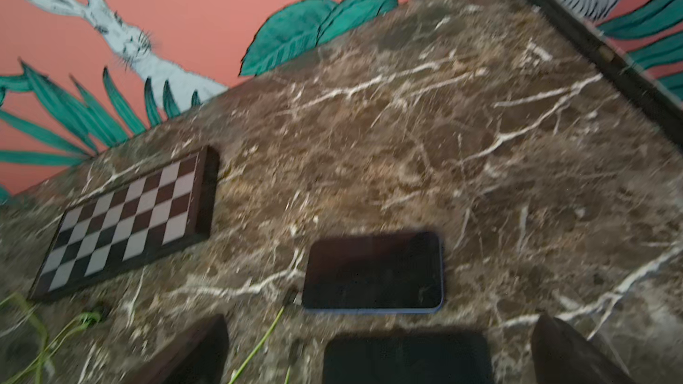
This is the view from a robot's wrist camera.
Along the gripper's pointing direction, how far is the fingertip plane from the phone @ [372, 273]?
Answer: About 170 mm
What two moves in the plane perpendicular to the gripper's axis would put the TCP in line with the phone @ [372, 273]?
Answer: Left: 6 mm and down: 154 mm
